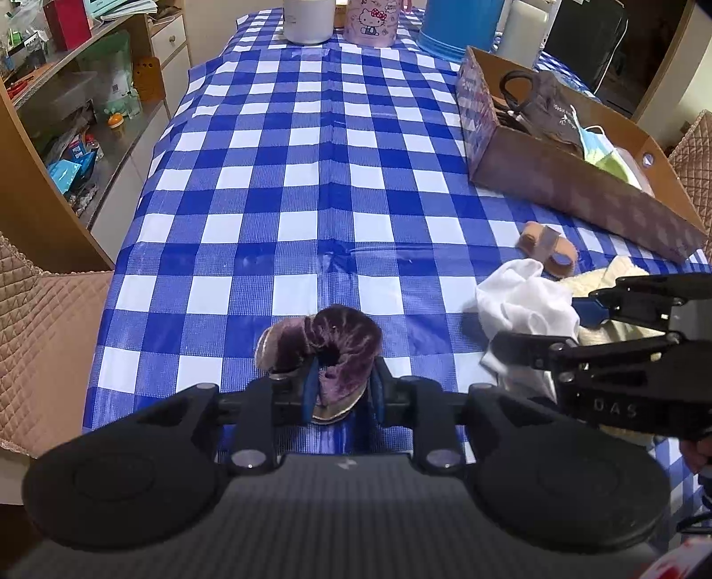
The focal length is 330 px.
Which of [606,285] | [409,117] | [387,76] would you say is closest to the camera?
[606,285]

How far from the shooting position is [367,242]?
229mm

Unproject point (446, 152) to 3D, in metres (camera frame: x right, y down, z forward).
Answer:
(0.095, -0.125, 0.293)

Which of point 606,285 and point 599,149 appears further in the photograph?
point 599,149

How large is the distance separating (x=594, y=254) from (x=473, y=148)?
0.501ft

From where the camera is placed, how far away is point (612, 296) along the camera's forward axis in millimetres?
156

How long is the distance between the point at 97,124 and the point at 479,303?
1.114 m

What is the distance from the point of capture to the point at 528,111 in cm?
24.9

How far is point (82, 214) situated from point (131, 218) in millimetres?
207

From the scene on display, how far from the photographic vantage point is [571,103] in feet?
1.104

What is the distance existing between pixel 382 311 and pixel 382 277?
0.082ft

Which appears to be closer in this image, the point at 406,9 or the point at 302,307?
the point at 302,307

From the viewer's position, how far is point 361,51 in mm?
382

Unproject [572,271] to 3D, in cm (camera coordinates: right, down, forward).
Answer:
(17.4, -0.9, 21.5)

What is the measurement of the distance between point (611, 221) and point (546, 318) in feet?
0.653

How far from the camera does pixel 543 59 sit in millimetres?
574

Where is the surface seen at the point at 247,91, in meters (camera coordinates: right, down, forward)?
(-0.115, -0.220, 0.326)

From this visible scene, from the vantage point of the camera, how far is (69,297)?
515 millimetres

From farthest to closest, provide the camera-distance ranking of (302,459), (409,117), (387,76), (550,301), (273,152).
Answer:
(387,76), (409,117), (273,152), (550,301), (302,459)

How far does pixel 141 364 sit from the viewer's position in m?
0.171

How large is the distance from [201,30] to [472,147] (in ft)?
4.076

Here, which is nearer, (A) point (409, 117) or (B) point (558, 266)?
(B) point (558, 266)

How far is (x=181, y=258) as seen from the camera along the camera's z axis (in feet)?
0.692
